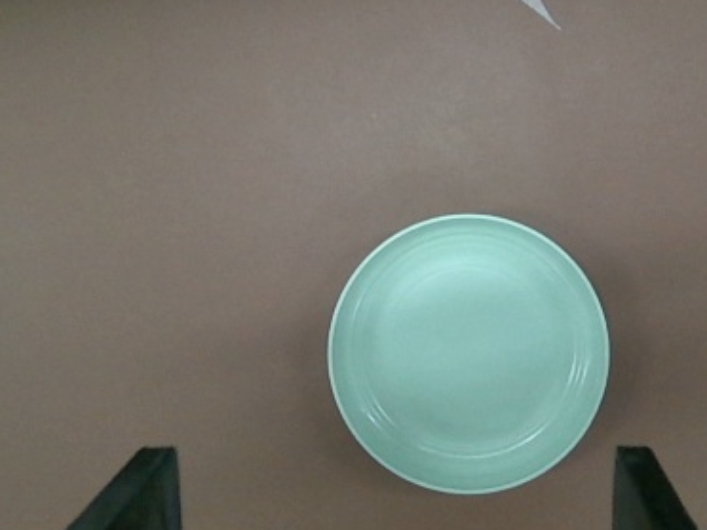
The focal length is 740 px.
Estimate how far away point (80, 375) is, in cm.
55.0
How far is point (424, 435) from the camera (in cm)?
53.7
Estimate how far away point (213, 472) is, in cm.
54.8
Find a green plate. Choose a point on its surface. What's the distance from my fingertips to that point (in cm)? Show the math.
Where the fingertips would meet: at (398, 463), depth ≈ 16.4 cm
Green plate: at (470, 329), depth ≈ 54.0 cm
Forward = object depth − fingertip depth = 54.0 − 16.4 = 37.6 cm
Right of the fingertips ≈ 2.9 cm
Down from the fingertips ≈ 4.4 cm
Straight-line distance = √(forward² + right² + down²) = √(37.6² + 2.9² + 4.4²) = 38.0 cm
